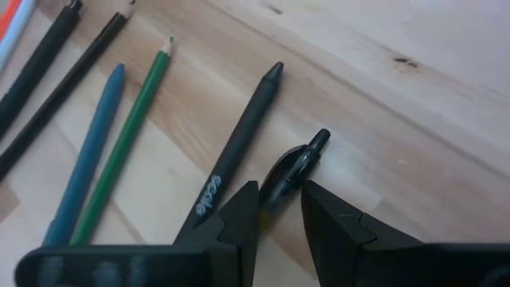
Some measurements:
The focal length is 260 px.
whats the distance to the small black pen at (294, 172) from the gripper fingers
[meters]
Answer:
0.009
